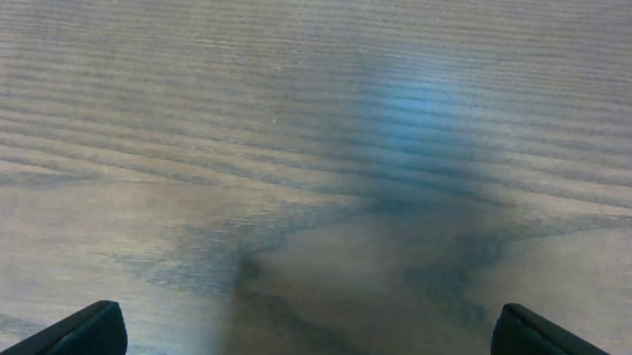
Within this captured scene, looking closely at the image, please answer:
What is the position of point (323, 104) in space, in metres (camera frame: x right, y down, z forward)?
(0.003, -0.035, 0.197)

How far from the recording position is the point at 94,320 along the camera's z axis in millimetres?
83

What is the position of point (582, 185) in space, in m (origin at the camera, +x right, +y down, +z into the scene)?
(0.118, 0.004, 0.181)

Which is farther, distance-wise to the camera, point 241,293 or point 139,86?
point 139,86

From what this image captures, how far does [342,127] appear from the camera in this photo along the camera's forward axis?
19.2 centimetres

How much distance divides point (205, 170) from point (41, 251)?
79 mm

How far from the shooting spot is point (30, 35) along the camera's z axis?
0.21m

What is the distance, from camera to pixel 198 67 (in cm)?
20.6

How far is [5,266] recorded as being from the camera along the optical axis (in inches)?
6.62

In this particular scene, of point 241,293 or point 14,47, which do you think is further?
point 14,47

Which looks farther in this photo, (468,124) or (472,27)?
(472,27)

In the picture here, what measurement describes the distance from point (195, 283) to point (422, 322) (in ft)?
0.31

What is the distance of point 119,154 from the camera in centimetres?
18.8

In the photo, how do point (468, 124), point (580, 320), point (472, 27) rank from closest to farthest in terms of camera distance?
point (580, 320)
point (468, 124)
point (472, 27)

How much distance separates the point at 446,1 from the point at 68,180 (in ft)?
0.70

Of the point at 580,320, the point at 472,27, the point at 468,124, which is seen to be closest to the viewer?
the point at 580,320

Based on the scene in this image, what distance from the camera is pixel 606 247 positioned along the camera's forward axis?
0.17 meters

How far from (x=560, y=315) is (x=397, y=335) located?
2.56 inches

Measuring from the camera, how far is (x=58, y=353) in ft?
0.23

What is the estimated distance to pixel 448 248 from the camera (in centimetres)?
17.1

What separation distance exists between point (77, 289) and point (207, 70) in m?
0.12

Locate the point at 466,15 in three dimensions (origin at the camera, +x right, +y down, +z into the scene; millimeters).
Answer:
(80, -87, 218)

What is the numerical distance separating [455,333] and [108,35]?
22.4 cm
